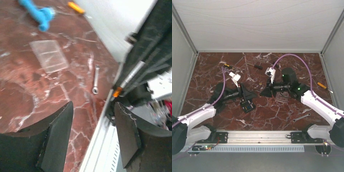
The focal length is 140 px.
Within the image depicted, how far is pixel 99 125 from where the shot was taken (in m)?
0.434

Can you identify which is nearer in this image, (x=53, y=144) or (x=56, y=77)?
(x=53, y=144)

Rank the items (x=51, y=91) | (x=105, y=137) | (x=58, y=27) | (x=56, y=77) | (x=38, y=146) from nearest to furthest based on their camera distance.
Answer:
(x=38, y=146) → (x=51, y=91) → (x=56, y=77) → (x=105, y=137) → (x=58, y=27)

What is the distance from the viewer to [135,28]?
24.29 inches

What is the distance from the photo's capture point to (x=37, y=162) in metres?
0.066

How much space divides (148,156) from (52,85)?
1.061 feet

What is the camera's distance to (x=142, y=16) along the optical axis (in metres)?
0.581

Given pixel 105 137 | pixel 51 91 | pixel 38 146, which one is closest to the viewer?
pixel 38 146

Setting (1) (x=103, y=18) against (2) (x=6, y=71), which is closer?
(2) (x=6, y=71)

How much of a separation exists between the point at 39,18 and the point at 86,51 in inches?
8.18

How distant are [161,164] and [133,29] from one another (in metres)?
0.667

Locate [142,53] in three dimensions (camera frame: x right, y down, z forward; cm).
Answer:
(6.0, -3.5, 14.5)

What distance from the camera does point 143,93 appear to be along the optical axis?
439mm

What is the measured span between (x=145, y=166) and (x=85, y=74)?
0.423 m

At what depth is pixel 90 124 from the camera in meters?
0.409

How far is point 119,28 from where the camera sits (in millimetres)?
641

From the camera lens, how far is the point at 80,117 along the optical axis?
0.390 m

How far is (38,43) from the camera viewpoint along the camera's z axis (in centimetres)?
35.3

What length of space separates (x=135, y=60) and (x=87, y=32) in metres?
0.497

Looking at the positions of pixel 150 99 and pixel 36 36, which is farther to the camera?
pixel 150 99

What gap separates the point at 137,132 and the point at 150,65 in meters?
0.092

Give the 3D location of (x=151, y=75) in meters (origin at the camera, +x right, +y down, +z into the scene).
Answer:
(0.084, -0.013, 0.175)

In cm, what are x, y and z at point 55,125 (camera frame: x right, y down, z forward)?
(-1.9, 2.4, 8.8)
